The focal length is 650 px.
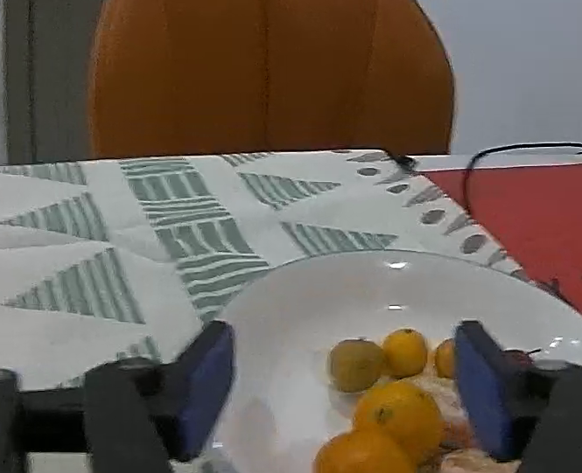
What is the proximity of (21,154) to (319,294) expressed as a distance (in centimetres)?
153.5

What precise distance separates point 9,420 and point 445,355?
264 millimetres

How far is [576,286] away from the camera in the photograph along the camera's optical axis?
0.433 metres

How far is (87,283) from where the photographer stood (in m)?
0.365

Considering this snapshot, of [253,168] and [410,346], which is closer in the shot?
[410,346]

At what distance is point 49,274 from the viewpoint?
36.7 centimetres

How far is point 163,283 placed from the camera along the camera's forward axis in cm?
37.5

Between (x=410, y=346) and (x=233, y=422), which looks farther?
(x=410, y=346)

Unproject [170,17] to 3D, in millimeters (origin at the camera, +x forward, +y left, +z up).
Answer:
(688, 138, 241)

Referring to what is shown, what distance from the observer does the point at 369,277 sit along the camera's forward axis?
35.3 centimetres

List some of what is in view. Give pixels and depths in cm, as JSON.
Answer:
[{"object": "white plate", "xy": [283, 323], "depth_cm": 32.2}, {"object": "orange chair", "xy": [270, 48], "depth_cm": 79.7}]

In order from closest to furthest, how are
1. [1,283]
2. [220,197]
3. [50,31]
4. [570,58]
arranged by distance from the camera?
1. [1,283]
2. [220,197]
3. [570,58]
4. [50,31]

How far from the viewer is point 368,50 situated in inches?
32.52

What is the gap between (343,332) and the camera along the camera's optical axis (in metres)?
0.338

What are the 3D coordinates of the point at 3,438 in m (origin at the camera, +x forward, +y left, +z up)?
(0.079, 0.039, -0.028)

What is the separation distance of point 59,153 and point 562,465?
5.828 ft

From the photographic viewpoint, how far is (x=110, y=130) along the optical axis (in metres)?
0.650

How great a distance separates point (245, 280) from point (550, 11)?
0.892 m
